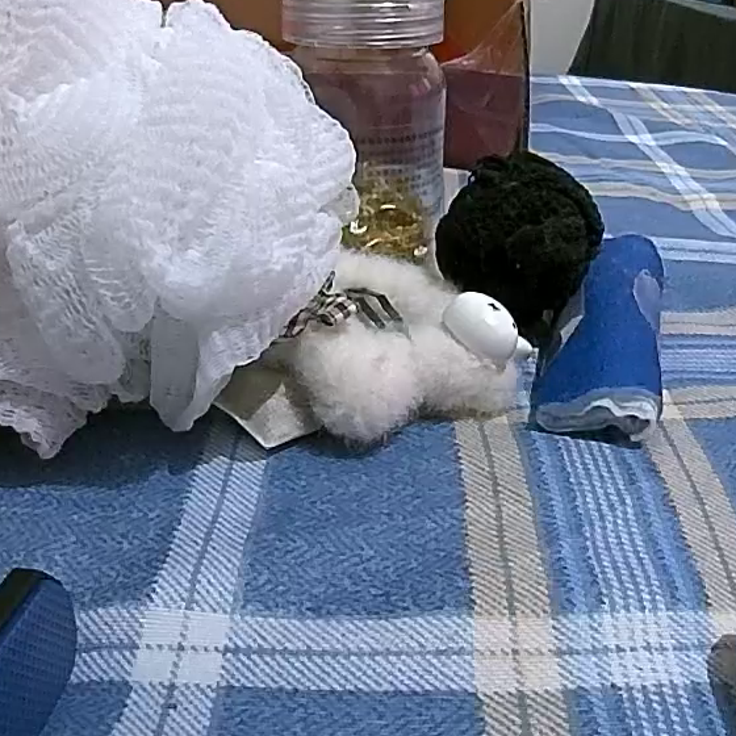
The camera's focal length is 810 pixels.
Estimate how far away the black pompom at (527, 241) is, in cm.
18.1
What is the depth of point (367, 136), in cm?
18.9
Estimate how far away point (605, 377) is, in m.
0.156
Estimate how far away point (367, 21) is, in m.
0.175
